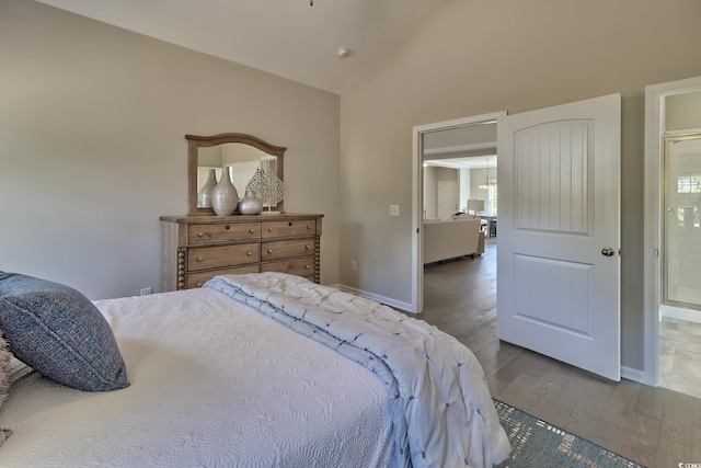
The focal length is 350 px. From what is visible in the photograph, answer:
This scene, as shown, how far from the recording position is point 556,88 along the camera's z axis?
269cm

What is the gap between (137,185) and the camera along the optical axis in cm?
299

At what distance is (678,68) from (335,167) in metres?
3.27

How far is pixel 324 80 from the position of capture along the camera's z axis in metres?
4.17

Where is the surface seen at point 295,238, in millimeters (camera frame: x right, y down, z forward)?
(-555, 44, 3523)

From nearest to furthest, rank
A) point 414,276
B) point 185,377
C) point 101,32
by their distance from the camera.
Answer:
point 185,377 < point 101,32 < point 414,276

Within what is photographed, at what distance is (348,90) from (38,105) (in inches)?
121

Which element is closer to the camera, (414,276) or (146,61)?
(146,61)

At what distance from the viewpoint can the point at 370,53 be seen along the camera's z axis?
385 cm

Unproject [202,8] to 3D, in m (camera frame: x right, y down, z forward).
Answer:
(-1.21, -1.84, 2.86)

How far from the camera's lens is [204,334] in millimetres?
1283

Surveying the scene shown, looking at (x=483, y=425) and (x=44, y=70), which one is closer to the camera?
(x=483, y=425)

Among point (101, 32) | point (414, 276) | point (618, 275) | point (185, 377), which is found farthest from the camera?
point (414, 276)

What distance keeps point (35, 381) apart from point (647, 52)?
3.43m

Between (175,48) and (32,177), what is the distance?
5.16ft

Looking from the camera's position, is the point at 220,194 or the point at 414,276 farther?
the point at 414,276

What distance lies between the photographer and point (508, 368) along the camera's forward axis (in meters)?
2.56

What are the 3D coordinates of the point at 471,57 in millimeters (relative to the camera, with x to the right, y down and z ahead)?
(1112, -1620, 3227)

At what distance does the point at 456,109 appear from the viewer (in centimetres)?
338

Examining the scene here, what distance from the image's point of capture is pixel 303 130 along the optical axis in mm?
4199

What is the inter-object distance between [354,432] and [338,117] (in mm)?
4215

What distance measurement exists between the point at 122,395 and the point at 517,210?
286 cm

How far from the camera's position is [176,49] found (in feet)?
10.4
